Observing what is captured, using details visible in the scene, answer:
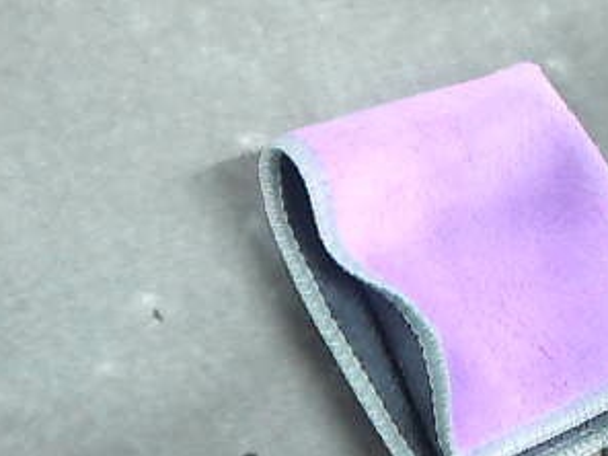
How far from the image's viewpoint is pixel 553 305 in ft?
0.992

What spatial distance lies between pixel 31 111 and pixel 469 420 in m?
0.170

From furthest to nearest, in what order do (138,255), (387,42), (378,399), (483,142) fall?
(387,42), (483,142), (138,255), (378,399)

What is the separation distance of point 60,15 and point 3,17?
0.059 ft

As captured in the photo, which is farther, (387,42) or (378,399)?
(387,42)

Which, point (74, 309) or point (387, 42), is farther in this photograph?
point (387, 42)

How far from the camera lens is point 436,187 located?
31.0 centimetres

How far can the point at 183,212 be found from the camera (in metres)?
0.307

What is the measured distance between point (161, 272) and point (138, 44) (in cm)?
8.7

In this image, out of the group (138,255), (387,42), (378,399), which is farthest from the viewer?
(387,42)

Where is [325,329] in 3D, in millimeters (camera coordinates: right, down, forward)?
(7, 32, 291)

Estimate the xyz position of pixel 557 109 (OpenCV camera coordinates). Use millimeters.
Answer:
(92, -43, 333)

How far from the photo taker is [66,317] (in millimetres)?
285

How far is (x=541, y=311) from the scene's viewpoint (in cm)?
30.0

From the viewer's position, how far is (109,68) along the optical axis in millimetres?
328

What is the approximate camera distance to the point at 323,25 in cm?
35.2

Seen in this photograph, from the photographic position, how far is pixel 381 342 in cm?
28.6

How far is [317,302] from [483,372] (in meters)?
0.057

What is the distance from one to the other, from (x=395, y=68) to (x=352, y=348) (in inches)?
4.60

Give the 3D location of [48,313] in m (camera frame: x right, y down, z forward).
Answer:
(-0.074, 0.025, 0.284)

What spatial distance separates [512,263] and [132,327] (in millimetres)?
123

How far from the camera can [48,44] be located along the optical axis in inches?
12.95

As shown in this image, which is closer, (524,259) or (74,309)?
(74,309)
